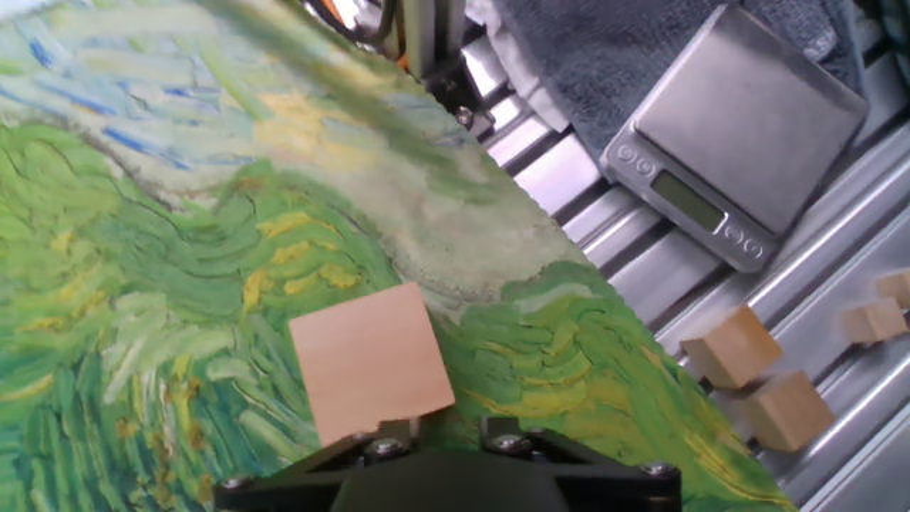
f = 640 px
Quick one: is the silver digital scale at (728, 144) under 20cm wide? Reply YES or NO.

YES

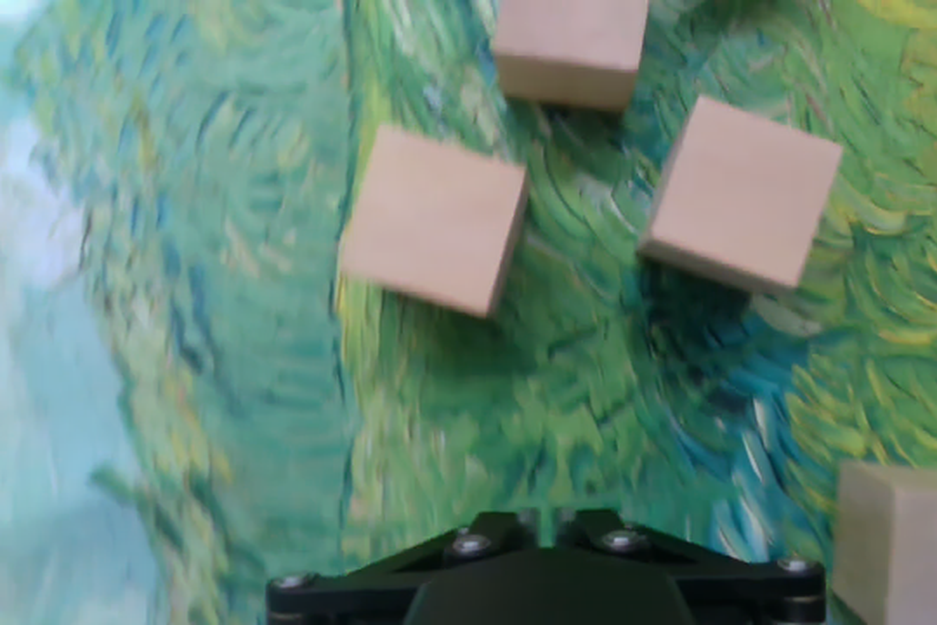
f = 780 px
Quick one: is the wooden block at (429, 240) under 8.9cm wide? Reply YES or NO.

YES

